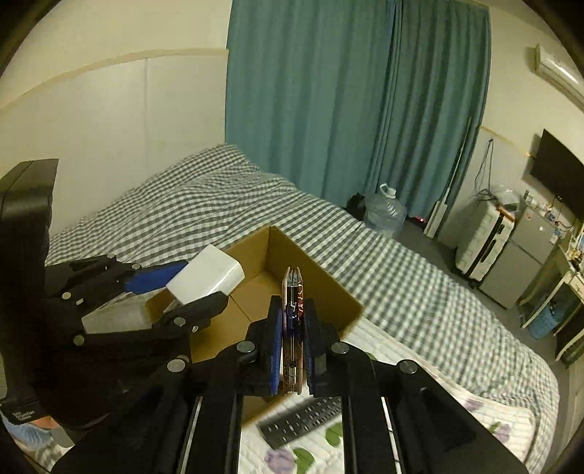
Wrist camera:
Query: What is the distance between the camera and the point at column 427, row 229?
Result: About 189.0 cm.
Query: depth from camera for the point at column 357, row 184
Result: About 209.0 cm.
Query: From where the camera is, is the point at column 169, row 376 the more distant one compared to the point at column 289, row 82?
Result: No.
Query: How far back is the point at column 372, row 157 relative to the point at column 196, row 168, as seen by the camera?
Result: About 126.2 cm.
